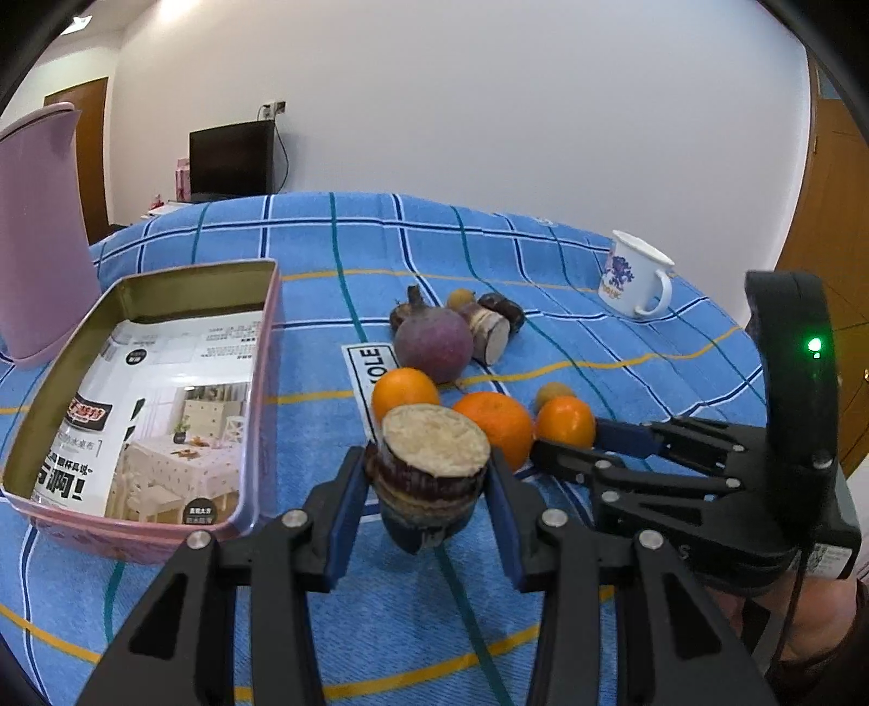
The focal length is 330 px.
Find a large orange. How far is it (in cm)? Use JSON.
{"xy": [508, 425], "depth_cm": 15.1}
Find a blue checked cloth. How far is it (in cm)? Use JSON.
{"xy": [435, 628], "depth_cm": 10.2}
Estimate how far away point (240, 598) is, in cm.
9.5
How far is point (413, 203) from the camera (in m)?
0.367
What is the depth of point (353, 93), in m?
1.074
